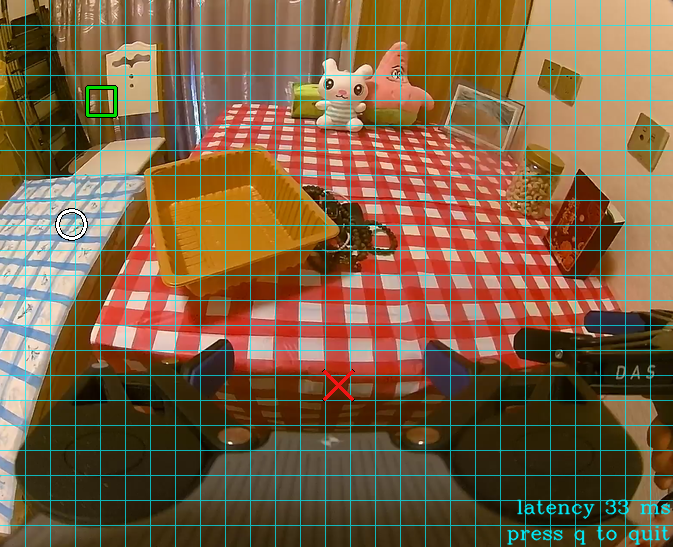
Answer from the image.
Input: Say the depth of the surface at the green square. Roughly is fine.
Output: Roughly 1389 mm.
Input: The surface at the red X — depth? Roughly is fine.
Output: Roughly 330 mm.
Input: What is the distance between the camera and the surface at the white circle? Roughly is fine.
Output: Roughly 776 mm.
